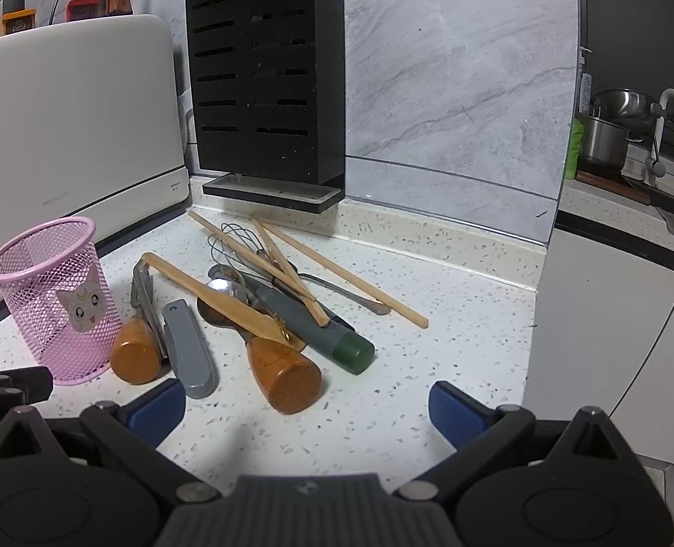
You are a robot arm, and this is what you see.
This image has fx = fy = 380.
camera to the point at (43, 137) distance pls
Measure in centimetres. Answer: 27.5
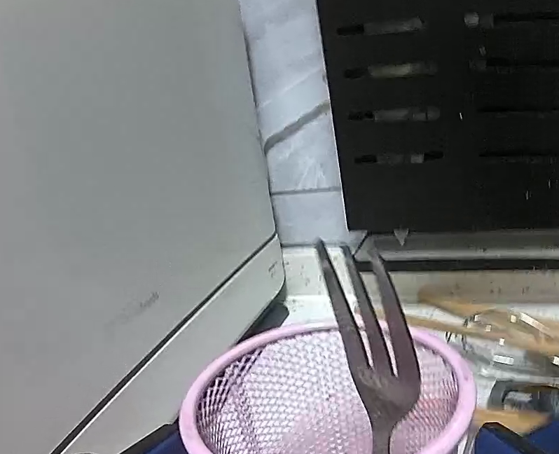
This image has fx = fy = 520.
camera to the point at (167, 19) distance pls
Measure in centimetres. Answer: 28.1
